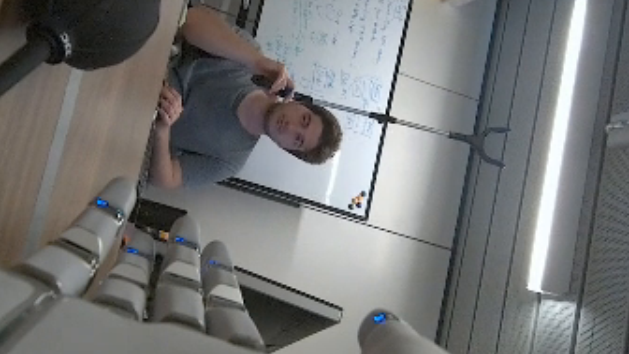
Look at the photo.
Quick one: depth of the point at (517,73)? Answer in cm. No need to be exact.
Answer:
246 cm, roughly.
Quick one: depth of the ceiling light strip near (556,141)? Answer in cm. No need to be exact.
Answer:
188 cm, roughly.
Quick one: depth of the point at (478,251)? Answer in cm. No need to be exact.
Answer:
231 cm, roughly.
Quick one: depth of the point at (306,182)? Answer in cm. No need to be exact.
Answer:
210 cm, roughly.
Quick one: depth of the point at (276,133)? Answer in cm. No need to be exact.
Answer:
144 cm, roughly.
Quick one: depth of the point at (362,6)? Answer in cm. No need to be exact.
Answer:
231 cm, roughly.
